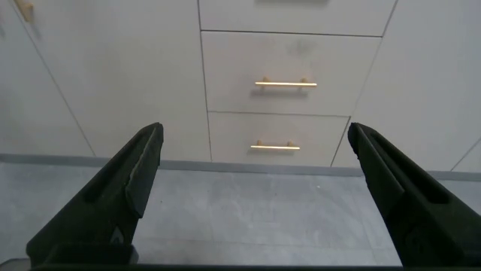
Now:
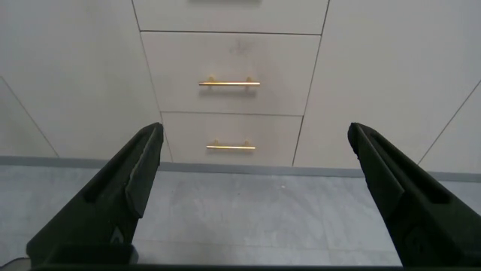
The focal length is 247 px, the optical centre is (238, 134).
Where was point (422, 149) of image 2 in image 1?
[462, 152]
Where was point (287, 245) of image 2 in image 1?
[329, 245]
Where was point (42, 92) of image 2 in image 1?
[91, 91]
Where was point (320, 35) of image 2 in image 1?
[381, 36]
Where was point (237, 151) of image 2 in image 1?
[279, 151]
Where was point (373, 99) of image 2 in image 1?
[422, 101]
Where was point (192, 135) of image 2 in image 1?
[236, 135]
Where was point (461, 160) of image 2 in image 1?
out of view
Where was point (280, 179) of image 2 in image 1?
[315, 179]
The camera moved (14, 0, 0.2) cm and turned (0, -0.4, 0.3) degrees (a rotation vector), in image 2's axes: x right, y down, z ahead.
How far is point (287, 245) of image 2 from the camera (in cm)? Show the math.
In image 1: (329, 245)
Lens distortion: small
Corrected for the turn = (329, 245) rotated by (0, 0.4, -0.3) degrees = (332, 245)
Shift in x = 332 − 287 = 45 px
Pixels from centre = 332 − 238 = 94 px
Depth = (focal length × move right − pixels from centre × move ahead) ÷ shift = (247 × 14 − 94 × 0.2) ÷ 45 = (3458 − 18.8) ÷ 45 = 3439.2 ÷ 45 = 76.4 cm
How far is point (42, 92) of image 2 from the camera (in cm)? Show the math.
In image 1: (91, 91)
Lens distortion: small
Corrected for the turn = (91, 91) rotated by (0, 0.4, -0.3) degrees = (93, 92)
Shift in x = 93 − 42 = 51 px
Pixels from centre = 93 − 238 = -145 px
Depth = (focal length × move right − pixels from centre × move ahead) ÷ shift = (247 × 14 − (-145) × 0.2) ÷ 51 = (3458 − (-29)) ÷ 51 = 3487 ÷ 51 = 68.4 cm
